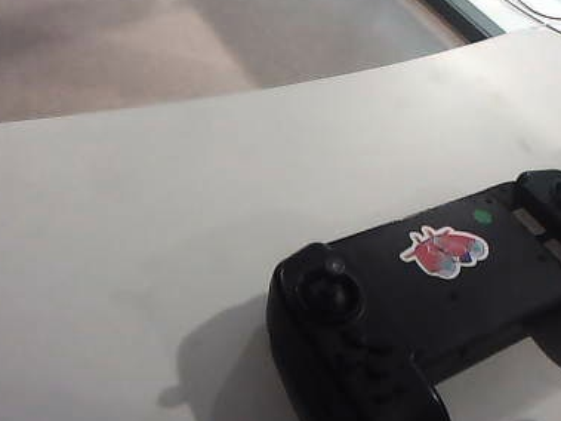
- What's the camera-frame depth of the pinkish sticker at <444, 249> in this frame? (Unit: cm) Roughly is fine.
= 34
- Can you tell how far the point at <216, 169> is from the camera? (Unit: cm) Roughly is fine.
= 40
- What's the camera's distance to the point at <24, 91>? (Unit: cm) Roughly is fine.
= 146
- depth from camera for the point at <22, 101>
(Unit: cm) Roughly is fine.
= 144
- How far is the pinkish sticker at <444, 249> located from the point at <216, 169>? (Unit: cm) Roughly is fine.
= 14
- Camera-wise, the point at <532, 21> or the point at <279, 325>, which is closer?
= point at <279, 325>
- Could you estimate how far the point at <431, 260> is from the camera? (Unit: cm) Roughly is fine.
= 33
